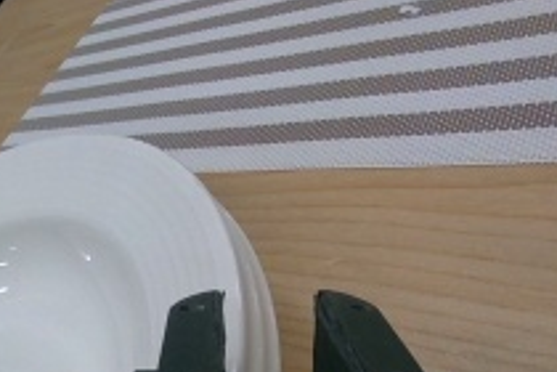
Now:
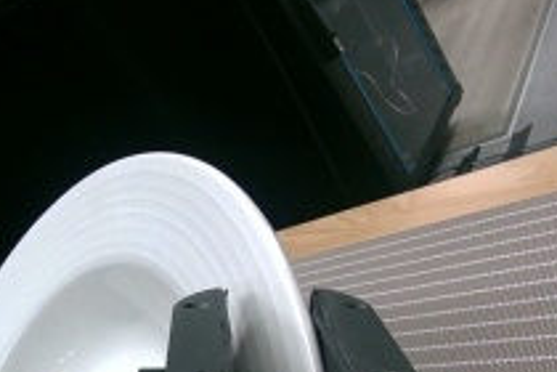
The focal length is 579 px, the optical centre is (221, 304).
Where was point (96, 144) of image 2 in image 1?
out of view
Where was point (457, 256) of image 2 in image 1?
out of view
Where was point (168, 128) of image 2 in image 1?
out of view
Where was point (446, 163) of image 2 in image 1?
out of view
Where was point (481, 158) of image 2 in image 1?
out of view
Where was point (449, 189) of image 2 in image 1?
out of view
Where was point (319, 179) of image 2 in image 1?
out of view
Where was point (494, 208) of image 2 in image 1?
out of view
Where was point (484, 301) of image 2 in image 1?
out of view
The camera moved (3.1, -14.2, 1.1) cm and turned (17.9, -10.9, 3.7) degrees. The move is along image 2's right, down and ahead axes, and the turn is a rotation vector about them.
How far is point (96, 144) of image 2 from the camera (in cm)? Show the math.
Same point in image 1: out of view, so can't triangulate
Depth ≈ 140.4 cm
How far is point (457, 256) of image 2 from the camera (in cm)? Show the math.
Same point in image 1: out of view, so can't triangulate
Depth ≈ 34.9 cm
